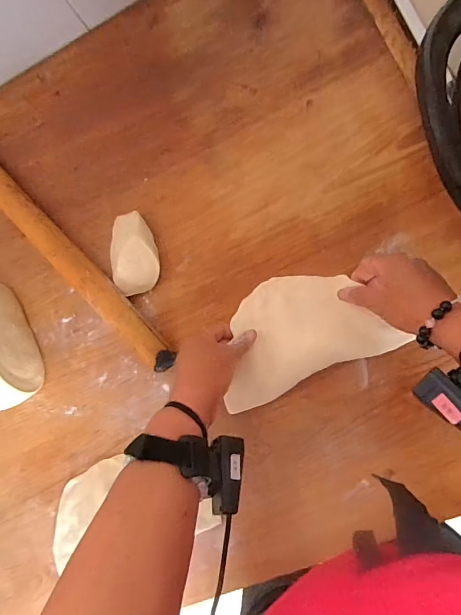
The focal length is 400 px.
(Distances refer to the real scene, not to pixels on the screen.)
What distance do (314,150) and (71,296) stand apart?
0.368m

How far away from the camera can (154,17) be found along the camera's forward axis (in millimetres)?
534

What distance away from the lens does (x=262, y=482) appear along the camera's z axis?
1.564 feet

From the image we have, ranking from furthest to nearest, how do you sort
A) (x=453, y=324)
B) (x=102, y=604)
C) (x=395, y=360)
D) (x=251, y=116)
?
(x=251, y=116), (x=395, y=360), (x=453, y=324), (x=102, y=604)

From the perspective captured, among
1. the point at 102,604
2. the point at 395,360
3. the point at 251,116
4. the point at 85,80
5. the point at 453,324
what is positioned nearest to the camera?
the point at 102,604

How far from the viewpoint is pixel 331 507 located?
465mm

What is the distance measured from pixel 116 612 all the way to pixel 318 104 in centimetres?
53.7

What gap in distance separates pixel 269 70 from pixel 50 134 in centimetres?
31.2

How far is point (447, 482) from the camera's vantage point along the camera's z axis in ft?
1.443

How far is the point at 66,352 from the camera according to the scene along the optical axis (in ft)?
1.784

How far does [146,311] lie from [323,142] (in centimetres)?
30.4

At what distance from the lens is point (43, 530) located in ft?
1.822

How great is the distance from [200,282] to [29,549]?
0.455 m

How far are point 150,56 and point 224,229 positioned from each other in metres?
0.257

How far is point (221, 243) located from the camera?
1.663 ft

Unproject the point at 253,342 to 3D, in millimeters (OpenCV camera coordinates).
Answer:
(26, 40, 460)

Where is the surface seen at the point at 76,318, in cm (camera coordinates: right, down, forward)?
(-20.9, 1.4, 54.1)

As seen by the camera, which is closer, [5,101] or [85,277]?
[85,277]

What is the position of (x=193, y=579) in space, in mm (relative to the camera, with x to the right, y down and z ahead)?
(-46, 334, 485)

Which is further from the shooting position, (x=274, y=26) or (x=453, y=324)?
(x=274, y=26)

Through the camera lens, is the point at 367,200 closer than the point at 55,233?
Yes

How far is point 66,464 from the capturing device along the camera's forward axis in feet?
1.782

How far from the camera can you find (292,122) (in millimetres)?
496
